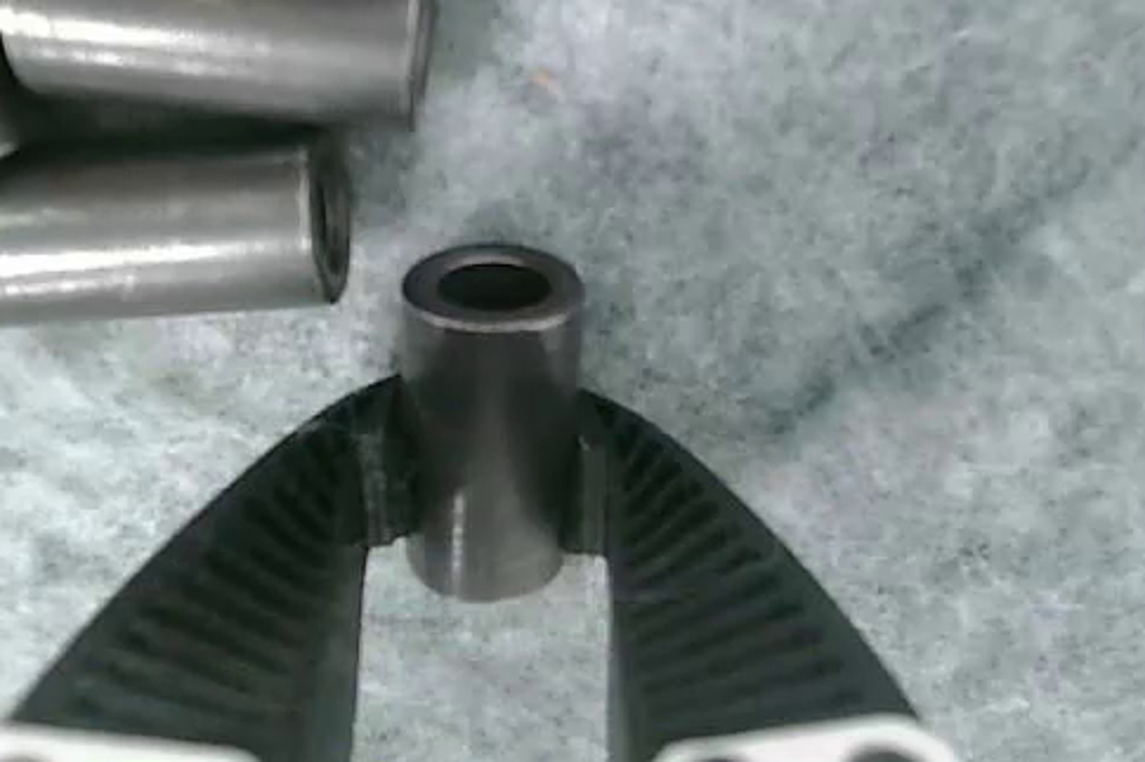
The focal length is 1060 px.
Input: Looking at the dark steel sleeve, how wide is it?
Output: 1.7 centimeters, roughly.
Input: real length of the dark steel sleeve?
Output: 3.8 centimeters, roughly.
